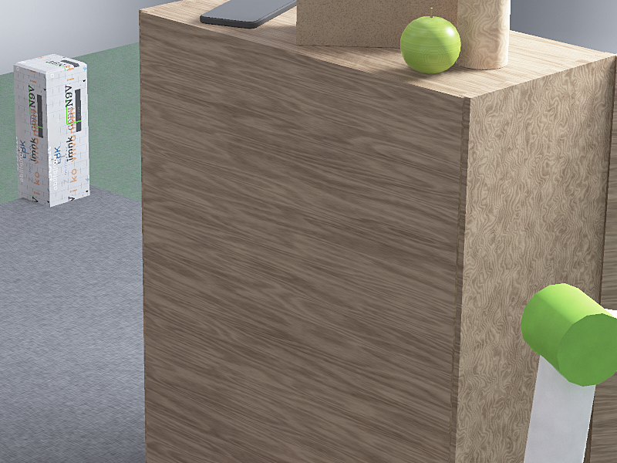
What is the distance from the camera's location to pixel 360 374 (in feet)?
7.474

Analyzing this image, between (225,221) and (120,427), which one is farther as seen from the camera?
(120,427)

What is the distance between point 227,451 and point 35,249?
1101mm

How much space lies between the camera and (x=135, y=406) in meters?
2.899

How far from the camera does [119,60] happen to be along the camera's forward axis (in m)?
7.900

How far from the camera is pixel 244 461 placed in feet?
8.065

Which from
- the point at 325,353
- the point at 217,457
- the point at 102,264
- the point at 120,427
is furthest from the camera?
the point at 102,264

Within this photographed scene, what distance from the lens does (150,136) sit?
7.999ft

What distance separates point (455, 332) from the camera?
2165mm

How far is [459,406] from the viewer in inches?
86.25

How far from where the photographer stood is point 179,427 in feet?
8.304

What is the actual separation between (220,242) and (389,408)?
296 millimetres

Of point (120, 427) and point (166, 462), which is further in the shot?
point (120, 427)

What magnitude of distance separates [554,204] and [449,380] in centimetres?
22.5

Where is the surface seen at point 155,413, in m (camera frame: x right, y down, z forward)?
(-0.191, 0.227, 2.559)

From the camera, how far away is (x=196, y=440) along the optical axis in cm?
251.4

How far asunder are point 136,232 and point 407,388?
1.412 metres

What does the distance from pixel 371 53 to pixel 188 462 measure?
60.7 cm

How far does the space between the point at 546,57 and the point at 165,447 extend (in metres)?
0.717

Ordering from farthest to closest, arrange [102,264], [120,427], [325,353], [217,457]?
[102,264] → [120,427] → [217,457] → [325,353]

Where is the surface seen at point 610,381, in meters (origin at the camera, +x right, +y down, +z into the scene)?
(0.349, 0.173, 2.369)

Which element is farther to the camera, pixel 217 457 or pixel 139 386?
pixel 139 386

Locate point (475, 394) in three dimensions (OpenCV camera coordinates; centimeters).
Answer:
(18.0, 17.6, 220.7)
